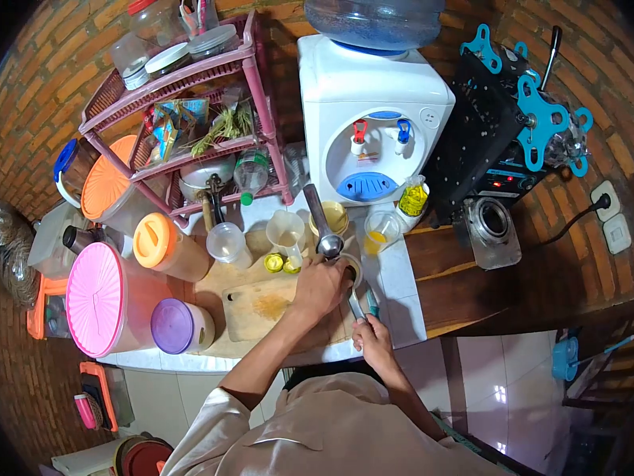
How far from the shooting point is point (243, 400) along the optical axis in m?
0.309

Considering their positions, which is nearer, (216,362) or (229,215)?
(216,362)

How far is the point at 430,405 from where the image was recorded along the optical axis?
1.108 m

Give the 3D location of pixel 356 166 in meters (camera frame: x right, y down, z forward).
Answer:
(0.105, -0.194, 0.633)

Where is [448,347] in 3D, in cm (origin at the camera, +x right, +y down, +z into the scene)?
(82.2, 68.7, 125.2)

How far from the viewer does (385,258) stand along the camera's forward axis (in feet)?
2.211

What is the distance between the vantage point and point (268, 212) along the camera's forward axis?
754 millimetres

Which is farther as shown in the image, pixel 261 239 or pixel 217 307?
pixel 261 239

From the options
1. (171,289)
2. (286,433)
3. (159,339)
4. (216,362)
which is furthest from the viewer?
(171,289)

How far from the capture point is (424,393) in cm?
116.8

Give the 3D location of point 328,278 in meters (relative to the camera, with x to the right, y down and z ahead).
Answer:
(0.020, 0.072, 0.429)

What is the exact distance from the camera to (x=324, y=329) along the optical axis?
0.621 m

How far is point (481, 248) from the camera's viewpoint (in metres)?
0.504

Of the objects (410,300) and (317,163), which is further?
(410,300)

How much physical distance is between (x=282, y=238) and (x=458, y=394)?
4.711ft

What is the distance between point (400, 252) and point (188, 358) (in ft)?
2.298

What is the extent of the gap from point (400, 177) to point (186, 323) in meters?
0.664

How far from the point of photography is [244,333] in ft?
1.918

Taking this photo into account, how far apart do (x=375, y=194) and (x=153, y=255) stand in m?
0.578

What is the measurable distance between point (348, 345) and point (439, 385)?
42.79 inches

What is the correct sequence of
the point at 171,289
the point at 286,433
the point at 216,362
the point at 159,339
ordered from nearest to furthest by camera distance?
the point at 286,433, the point at 159,339, the point at 216,362, the point at 171,289

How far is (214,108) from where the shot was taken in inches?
21.37

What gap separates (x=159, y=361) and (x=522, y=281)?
118.2 centimetres
